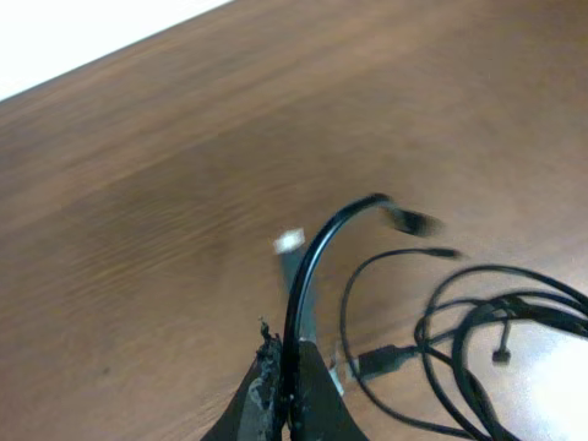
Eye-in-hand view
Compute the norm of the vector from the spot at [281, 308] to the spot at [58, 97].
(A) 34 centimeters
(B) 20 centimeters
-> (A)
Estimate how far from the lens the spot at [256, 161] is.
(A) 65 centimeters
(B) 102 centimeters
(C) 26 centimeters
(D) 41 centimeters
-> (D)
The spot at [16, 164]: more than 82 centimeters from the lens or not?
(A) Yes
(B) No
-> (B)
